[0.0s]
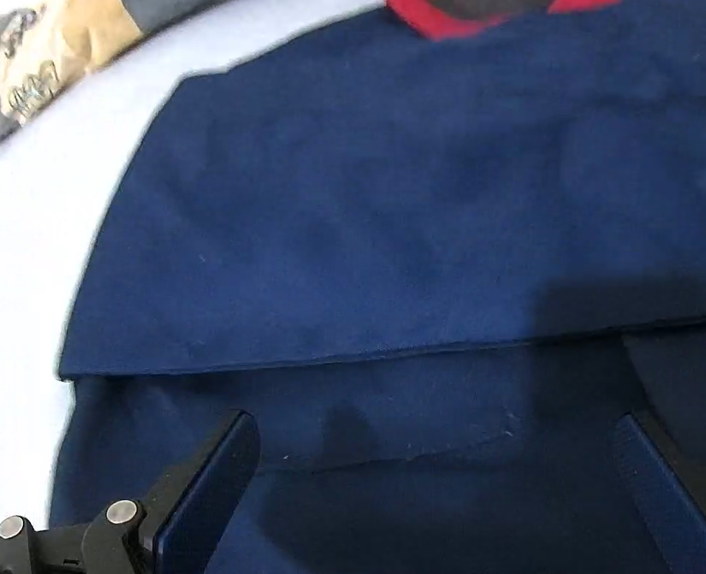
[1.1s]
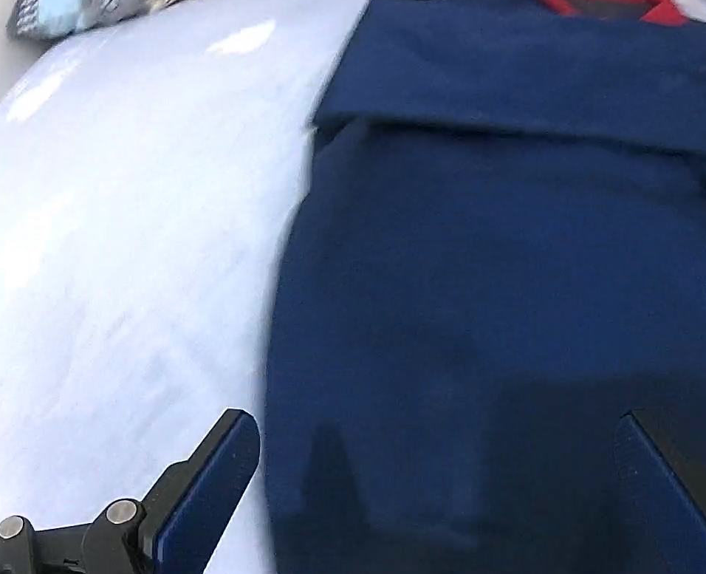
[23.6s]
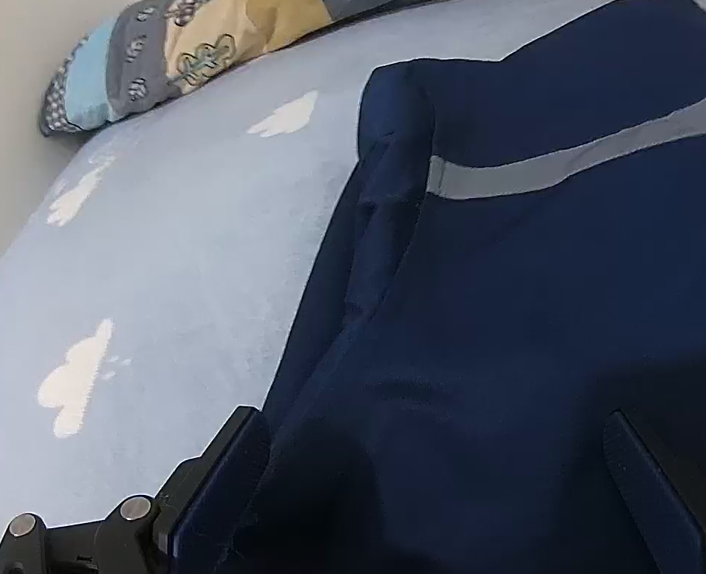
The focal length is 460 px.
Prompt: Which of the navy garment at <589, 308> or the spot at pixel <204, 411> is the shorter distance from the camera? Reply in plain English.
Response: Depth-wise, of the navy garment at <589, 308> and the spot at pixel <204, 411>, the nearer is the navy garment at <589, 308>.

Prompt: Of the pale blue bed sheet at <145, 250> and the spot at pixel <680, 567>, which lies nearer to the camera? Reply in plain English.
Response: Between the pale blue bed sheet at <145, 250> and the spot at pixel <680, 567>, the one closer to the camera is the spot at pixel <680, 567>.

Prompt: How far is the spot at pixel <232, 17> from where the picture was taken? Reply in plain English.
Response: The distance from the camera to the spot at pixel <232, 17> is 569 mm.

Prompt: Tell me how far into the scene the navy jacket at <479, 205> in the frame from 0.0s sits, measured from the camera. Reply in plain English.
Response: The navy jacket at <479, 205> in the frame from 0.0s sits 162 mm from the camera.

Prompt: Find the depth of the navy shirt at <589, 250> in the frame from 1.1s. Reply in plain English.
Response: From the lens, the navy shirt at <589, 250> in the frame from 1.1s is about 182 mm away.

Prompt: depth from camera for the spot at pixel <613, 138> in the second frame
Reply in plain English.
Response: The depth of the spot at pixel <613, 138> in the second frame is 225 mm.

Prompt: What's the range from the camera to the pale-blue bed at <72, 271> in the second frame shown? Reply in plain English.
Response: The pale-blue bed at <72, 271> in the second frame shown sits 247 mm from the camera.

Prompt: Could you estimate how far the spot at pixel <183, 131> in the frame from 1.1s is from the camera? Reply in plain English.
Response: The depth of the spot at pixel <183, 131> in the frame from 1.1s is 316 mm.

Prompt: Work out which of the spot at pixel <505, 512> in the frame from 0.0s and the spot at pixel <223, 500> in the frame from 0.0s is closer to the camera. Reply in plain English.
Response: Between the spot at pixel <505, 512> in the frame from 0.0s and the spot at pixel <223, 500> in the frame from 0.0s, the one closer to the camera is the spot at pixel <223, 500> in the frame from 0.0s.

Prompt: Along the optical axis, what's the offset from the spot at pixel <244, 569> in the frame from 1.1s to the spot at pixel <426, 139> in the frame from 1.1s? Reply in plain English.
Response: The offset in depth of the spot at pixel <426, 139> in the frame from 1.1s relative to the spot at pixel <244, 569> in the frame from 1.1s is 108 mm.

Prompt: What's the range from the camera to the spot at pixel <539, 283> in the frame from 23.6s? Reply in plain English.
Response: The spot at pixel <539, 283> in the frame from 23.6s appears at a camera distance of 135 mm.

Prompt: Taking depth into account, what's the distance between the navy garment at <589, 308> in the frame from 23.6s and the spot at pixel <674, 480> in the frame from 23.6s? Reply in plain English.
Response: The segment joining the navy garment at <589, 308> in the frame from 23.6s and the spot at pixel <674, 480> in the frame from 23.6s has a length of 67 mm.

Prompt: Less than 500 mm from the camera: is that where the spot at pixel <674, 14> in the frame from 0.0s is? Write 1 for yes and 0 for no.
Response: 1

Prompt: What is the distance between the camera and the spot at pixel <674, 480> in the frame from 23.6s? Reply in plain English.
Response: The z-distance from the camera to the spot at pixel <674, 480> in the frame from 23.6s is 64 mm.

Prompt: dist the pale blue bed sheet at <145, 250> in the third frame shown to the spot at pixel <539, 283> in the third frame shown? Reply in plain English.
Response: From the pale blue bed sheet at <145, 250> in the third frame shown to the spot at pixel <539, 283> in the third frame shown it is 321 mm.

